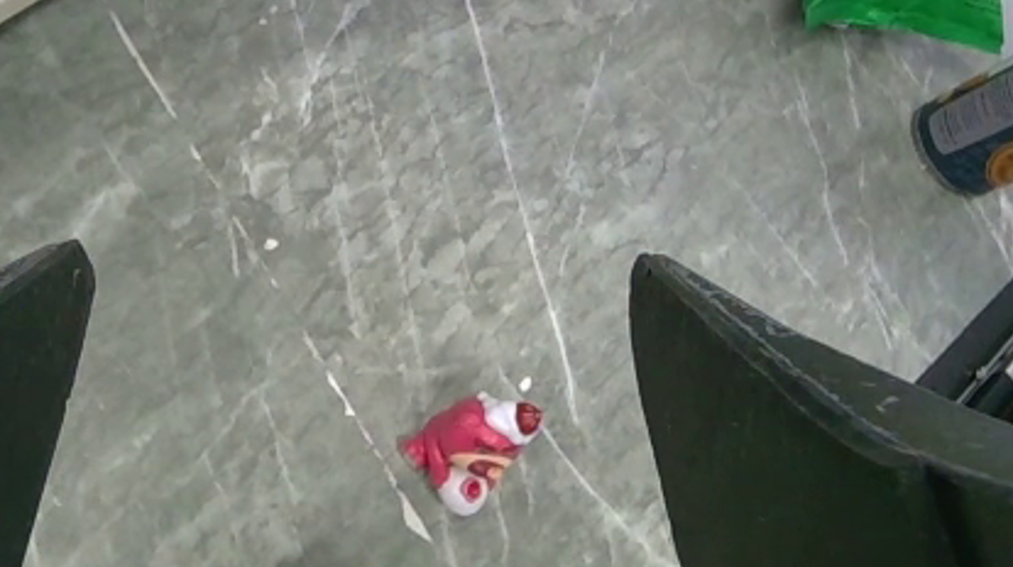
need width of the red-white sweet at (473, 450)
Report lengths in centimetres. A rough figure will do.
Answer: I'd estimate 3 cm.
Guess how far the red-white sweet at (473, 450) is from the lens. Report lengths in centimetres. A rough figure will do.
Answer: The camera is 40 cm from the red-white sweet at (473, 450).
